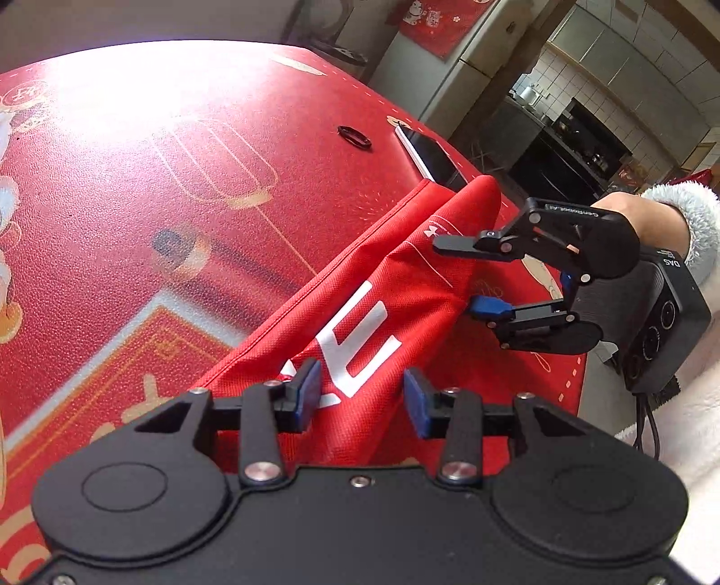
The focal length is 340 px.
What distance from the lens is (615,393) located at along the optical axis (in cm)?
168.0

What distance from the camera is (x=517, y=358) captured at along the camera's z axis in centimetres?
26.7

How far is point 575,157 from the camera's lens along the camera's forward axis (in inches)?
96.32

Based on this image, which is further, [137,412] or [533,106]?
[533,106]

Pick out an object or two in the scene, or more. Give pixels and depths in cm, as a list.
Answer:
- table (135, 203): 18.2 cm
- bag (360, 324): 18.0 cm

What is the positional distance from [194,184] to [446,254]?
0.18 m

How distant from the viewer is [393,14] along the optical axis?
1.45 meters

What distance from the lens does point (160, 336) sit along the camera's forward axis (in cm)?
14.5

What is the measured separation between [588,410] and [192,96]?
6.486ft

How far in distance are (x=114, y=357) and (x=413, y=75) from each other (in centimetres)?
193.9

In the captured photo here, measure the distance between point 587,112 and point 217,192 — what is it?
11.895 ft

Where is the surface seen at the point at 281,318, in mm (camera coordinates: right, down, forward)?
(-41, 12, 170)

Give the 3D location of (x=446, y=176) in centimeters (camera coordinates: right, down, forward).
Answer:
(10.7, -15.0, 40.5)

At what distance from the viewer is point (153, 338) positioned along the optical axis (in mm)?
143

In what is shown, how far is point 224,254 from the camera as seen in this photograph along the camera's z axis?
193 millimetres

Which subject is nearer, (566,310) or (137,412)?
(137,412)

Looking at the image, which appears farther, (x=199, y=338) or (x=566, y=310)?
(x=566, y=310)

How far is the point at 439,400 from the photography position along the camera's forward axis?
0.343ft
